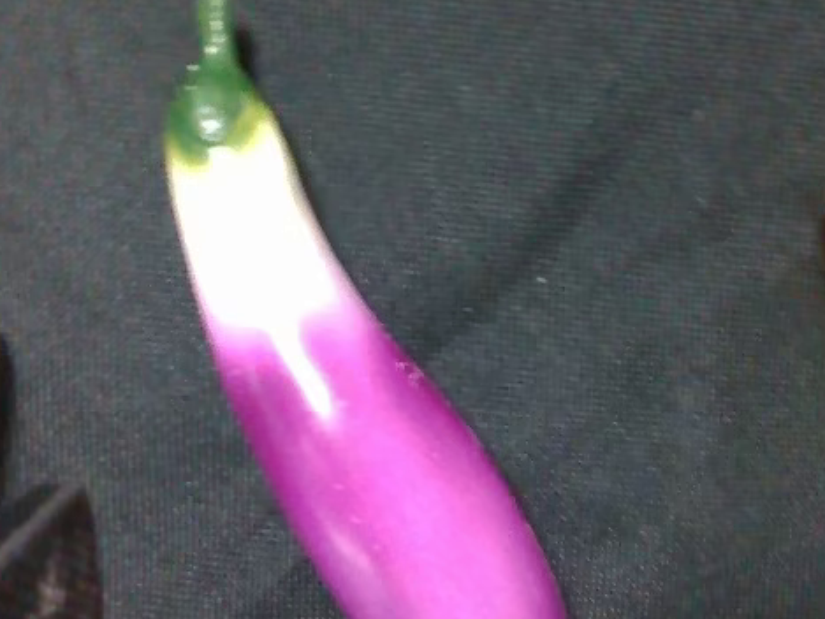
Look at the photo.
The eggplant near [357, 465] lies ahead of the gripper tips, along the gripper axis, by 10.4 centimeters.
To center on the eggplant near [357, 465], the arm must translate left.
